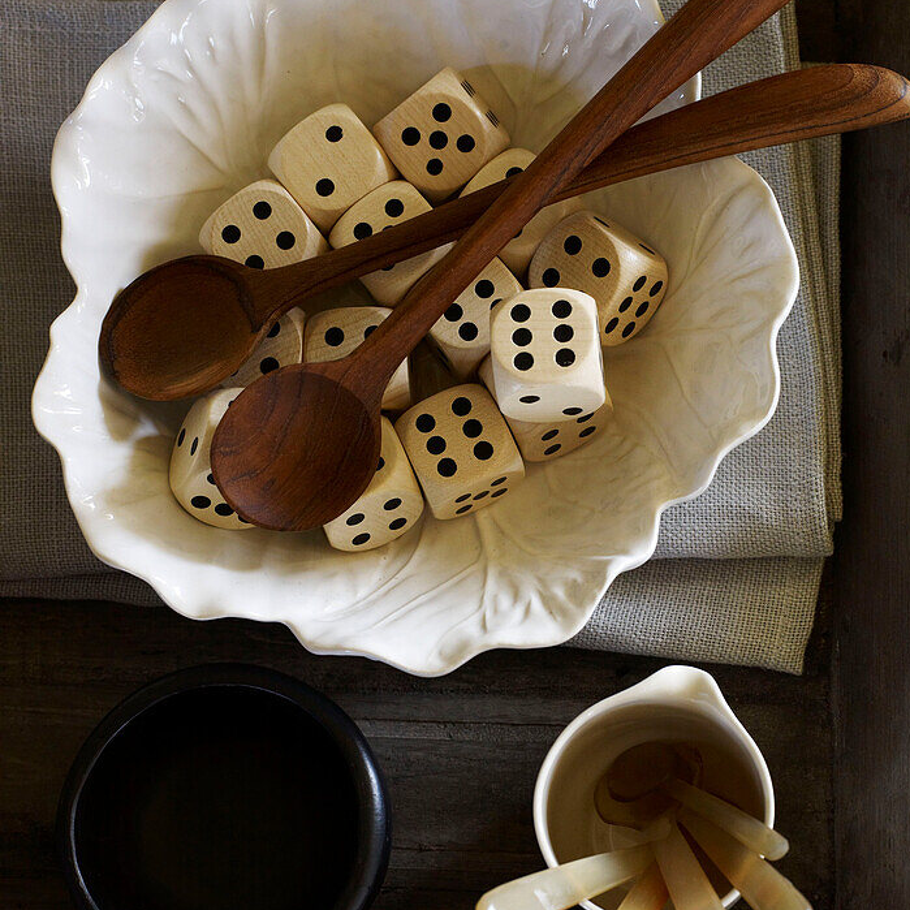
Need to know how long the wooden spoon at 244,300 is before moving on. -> Best guess, 11.0in.
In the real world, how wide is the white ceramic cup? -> Approximately 3.2in.
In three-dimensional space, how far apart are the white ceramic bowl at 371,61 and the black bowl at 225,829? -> About 10.7in, straight-line.
